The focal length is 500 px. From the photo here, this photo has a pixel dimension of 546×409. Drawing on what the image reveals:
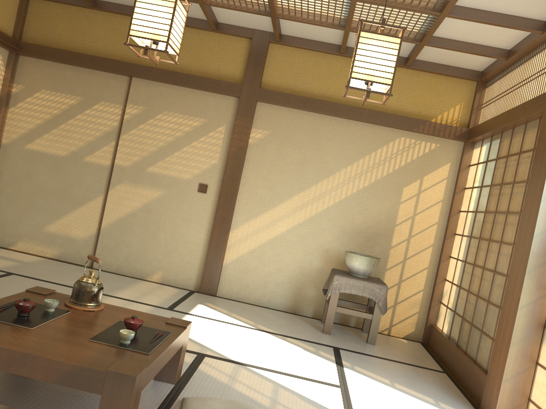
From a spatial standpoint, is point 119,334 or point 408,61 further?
point 408,61

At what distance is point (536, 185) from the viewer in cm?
349

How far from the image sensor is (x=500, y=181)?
444 centimetres

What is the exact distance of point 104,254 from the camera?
18.9 ft

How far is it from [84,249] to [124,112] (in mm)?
1647

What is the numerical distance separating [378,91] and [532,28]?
2052mm

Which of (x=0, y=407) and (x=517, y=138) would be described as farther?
(x=517, y=138)

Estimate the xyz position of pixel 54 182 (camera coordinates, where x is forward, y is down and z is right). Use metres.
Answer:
(5.82, -0.25, -2.53)

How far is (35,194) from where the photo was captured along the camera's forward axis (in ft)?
19.1

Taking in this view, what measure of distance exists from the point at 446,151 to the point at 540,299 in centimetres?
245

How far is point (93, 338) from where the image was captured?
7.96 feet

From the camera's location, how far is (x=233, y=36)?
18.6ft

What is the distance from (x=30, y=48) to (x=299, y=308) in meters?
4.25

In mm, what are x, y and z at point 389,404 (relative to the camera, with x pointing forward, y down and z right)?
(3361, 1336, 776)

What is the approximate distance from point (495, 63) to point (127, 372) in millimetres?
4545

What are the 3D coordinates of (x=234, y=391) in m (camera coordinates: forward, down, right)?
(3.03, 1.13, -0.23)

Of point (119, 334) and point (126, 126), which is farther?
point (126, 126)

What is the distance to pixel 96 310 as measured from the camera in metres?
2.90

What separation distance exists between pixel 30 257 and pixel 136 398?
13.1ft

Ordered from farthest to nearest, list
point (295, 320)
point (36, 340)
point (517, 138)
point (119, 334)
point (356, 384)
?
point (295, 320)
point (517, 138)
point (356, 384)
point (119, 334)
point (36, 340)

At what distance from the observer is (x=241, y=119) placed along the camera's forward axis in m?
5.57

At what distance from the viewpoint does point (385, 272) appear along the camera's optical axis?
5.53m

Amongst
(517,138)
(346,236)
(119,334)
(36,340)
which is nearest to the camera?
(36,340)
